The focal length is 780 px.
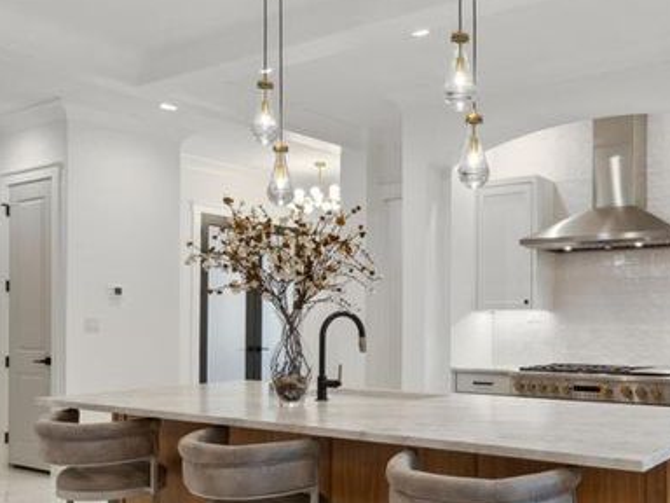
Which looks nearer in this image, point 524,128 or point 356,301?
point 524,128

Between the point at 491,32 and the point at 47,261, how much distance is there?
388cm

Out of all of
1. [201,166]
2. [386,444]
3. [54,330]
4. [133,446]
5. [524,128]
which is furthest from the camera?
[201,166]

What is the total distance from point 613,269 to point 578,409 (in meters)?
2.81

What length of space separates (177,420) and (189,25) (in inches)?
101

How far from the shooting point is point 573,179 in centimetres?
552

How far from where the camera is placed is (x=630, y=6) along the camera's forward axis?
3.84 metres

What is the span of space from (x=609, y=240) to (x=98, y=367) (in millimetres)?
3937

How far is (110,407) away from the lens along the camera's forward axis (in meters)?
3.20

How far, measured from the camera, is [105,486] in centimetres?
312

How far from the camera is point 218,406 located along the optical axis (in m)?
3.13

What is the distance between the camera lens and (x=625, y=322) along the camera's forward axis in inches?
202

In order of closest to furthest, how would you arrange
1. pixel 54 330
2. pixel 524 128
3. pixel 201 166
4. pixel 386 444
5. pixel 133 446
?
1. pixel 386 444
2. pixel 133 446
3. pixel 524 128
4. pixel 54 330
5. pixel 201 166

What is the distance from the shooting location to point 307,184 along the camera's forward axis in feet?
29.7

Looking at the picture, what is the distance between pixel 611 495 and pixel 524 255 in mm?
3292

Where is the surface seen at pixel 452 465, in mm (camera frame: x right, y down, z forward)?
(385, 698, 2456)

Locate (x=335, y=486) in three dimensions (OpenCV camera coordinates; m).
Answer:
(0.01, 0.84, 2.77)

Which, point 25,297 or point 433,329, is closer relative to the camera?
point 433,329

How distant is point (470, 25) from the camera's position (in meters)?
4.07

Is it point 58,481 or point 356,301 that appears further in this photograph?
point 356,301

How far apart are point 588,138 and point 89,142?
3.69 meters

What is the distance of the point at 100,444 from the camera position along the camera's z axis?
3.10 meters

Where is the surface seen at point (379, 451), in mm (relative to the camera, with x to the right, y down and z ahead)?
(159, 695, 2661)
